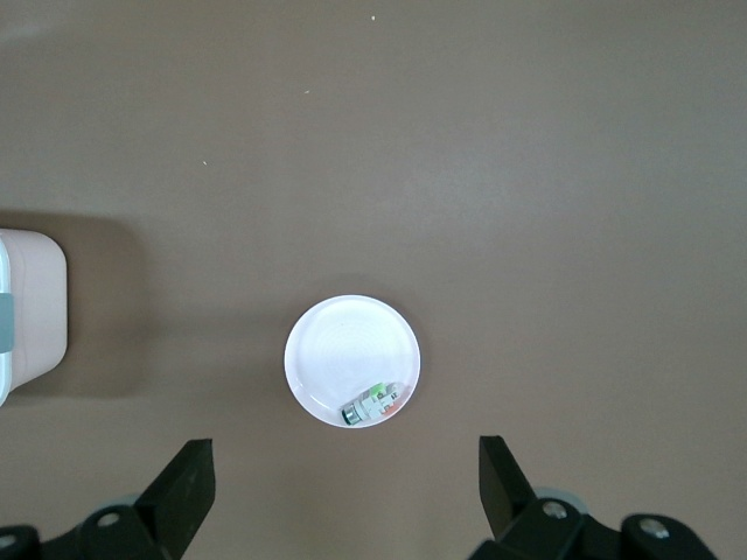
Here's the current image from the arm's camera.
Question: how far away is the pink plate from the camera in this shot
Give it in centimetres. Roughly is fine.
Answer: 63cm.

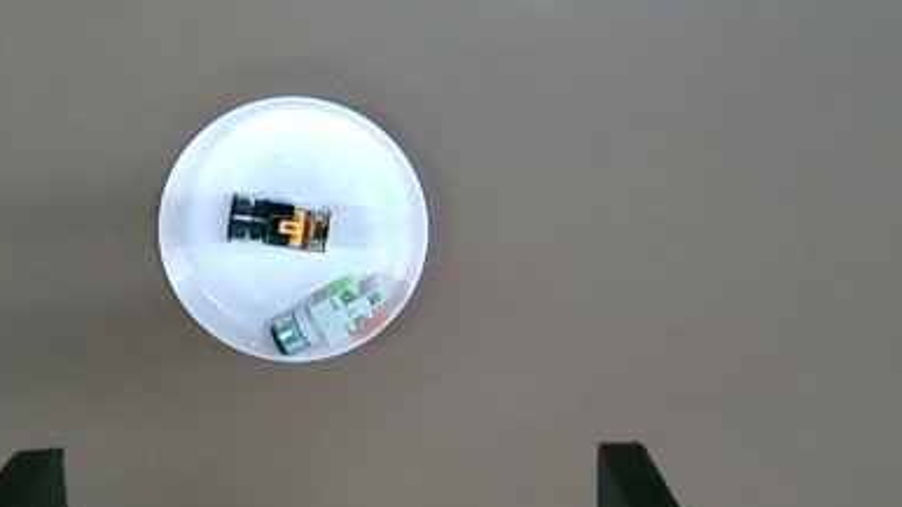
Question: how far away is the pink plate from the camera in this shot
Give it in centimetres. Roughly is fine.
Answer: 64cm.

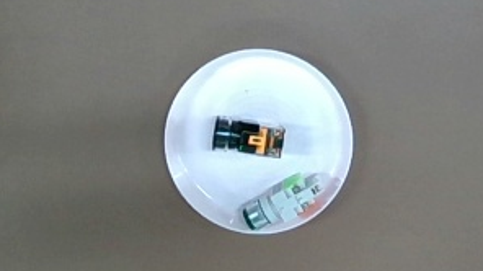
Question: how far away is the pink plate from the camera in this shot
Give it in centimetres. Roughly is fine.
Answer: 64cm.

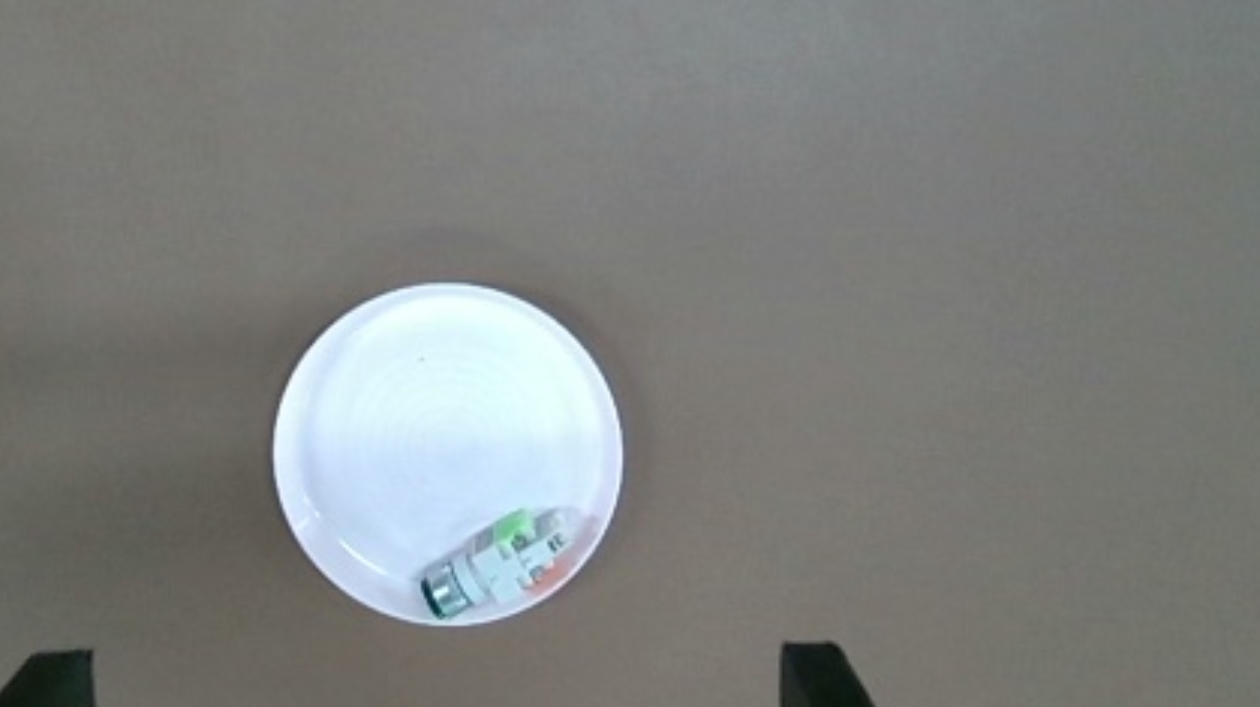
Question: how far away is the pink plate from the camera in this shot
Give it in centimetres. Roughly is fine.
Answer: 63cm.

